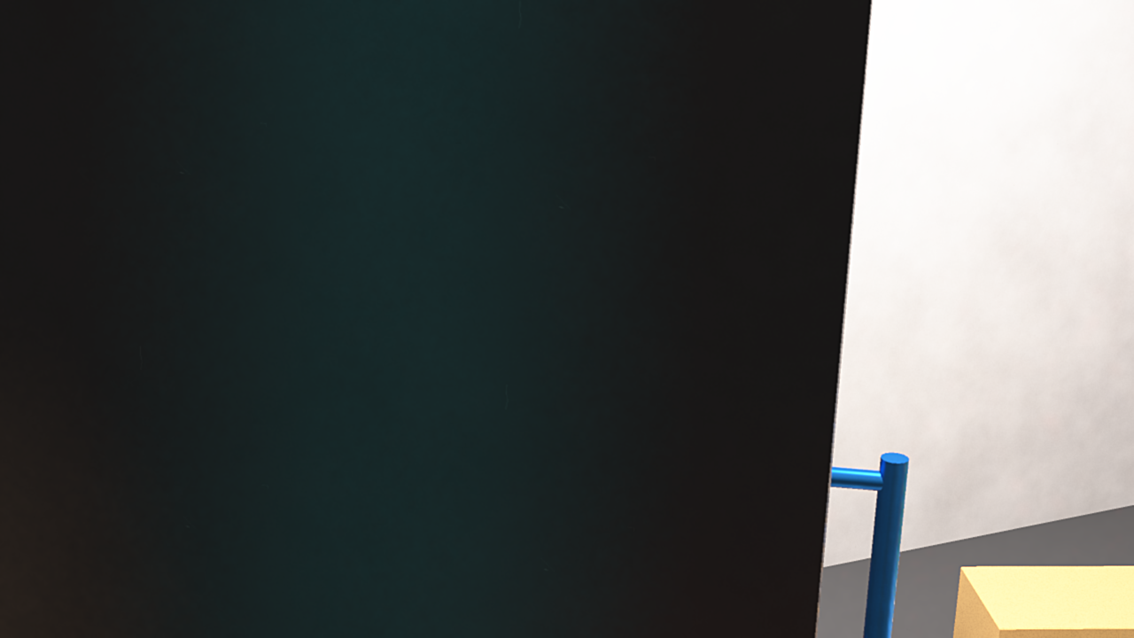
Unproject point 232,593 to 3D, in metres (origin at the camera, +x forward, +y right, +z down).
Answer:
(0.597, -0.095, 0.078)

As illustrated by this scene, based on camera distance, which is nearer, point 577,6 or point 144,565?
point 577,6

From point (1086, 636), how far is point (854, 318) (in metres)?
0.29

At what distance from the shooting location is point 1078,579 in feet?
4.61

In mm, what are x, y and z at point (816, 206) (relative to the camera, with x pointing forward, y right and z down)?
(531, 63, -28)

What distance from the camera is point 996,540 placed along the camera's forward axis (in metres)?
1.62

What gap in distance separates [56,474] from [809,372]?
215 mm

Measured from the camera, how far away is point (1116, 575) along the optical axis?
4.636 feet

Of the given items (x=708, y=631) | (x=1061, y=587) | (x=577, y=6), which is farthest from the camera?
(x=1061, y=587)

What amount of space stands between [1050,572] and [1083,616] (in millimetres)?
64

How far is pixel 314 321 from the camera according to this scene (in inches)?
22.29

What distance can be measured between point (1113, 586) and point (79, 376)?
0.97 metres

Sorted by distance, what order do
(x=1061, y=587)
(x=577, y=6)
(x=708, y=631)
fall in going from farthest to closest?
(x=1061, y=587) → (x=708, y=631) → (x=577, y=6)

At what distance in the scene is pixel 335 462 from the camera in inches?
22.76

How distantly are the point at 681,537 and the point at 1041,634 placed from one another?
2.716 ft

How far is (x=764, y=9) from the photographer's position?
51.8 centimetres

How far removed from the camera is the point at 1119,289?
1.62 metres

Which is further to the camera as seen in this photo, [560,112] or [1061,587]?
[1061,587]

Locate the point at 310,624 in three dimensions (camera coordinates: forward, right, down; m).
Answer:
(0.595, -0.072, 0.086)

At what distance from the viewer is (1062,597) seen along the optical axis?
137.7 centimetres

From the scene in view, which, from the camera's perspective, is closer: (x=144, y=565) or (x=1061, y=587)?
(x=144, y=565)

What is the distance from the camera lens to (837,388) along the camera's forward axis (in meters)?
0.55

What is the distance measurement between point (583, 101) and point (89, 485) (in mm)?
183
